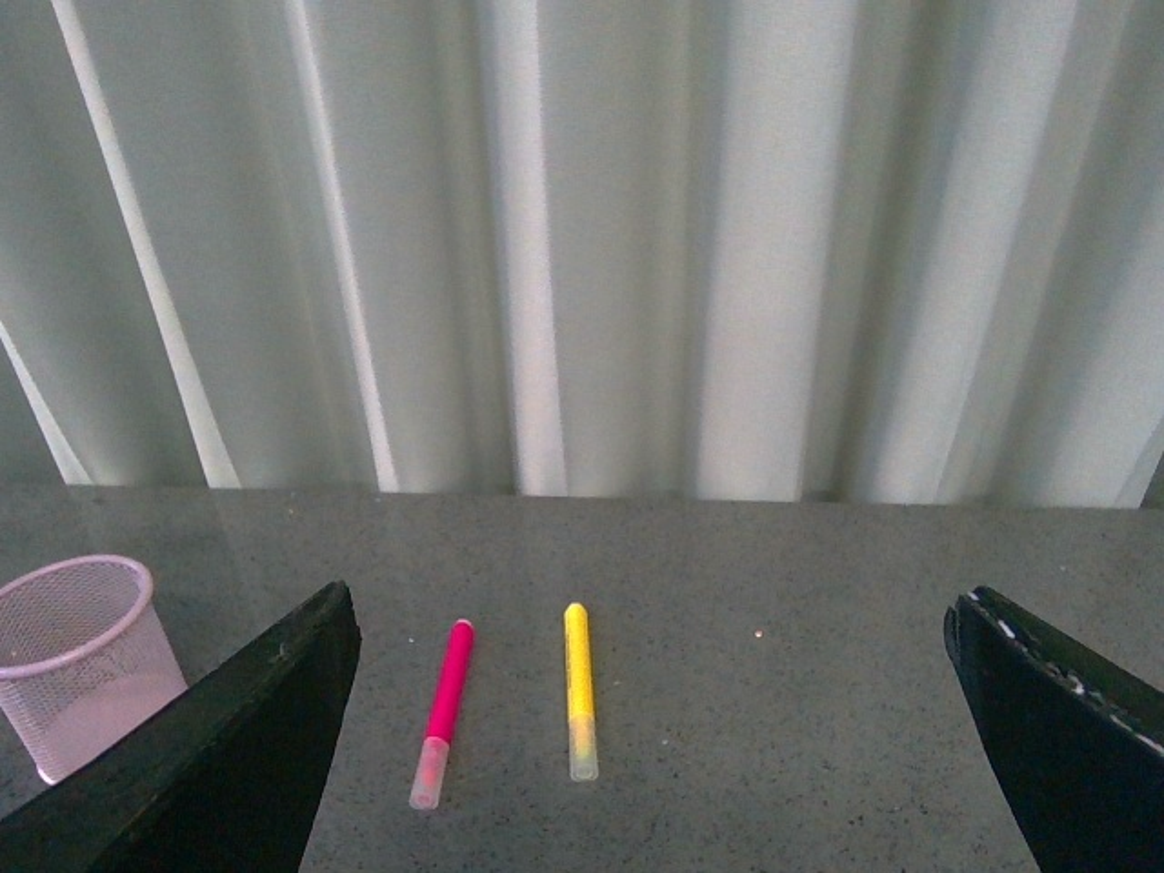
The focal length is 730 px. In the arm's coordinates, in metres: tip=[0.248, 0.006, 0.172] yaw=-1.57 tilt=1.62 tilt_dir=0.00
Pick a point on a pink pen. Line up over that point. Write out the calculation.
Pink pen: pixel (442, 719)
Spot straight below the gripper: below the picture
Error right in the picture ≈ -0.099 m
Error up in the picture ≈ 0.228 m
Picture right, in the arm's axes = (cos(yaw), sin(yaw)) = (cos(-1.57), sin(-1.57)) = (0.001, -1.000)
Picture up, in the arm's axes = (-sin(yaw), cos(yaw)) = (1.000, 0.001)
Move = error right · picture right + error up · picture up = -0.099 · (0.001, -1.000) + 0.228 · (1.000, 0.001) = (0.228, 0.099) m
Target = tip + move = (0.248, 0.006) + (0.228, 0.099) = (0.476, 0.105) m
Distance to move = √(0.228² + 0.099²) = 0.249 m
Lined up before the move (within 0.02 m)? 0.249 ≥ 0.02, so no
